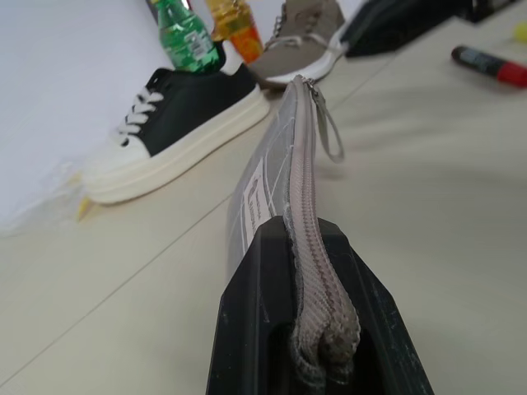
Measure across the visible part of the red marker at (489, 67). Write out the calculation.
Physical size ≈ 1.9 cm
Edge pixels: (487, 75), (493, 56)
Apparent size = √((493 - 487)² + (75 - 56)²) = 20 px
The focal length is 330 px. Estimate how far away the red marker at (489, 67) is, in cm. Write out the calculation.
Depth = focal length · physical size / apparent size = 330 · 1.9 / 20 = 31.4 cm
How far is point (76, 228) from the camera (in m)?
0.40
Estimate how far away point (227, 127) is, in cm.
42.1
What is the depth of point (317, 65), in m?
0.48
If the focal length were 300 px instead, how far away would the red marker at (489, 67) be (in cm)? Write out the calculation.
Depth = focal length · physical size / apparent size = 300 · 1.9 / 20 = 28.5 cm
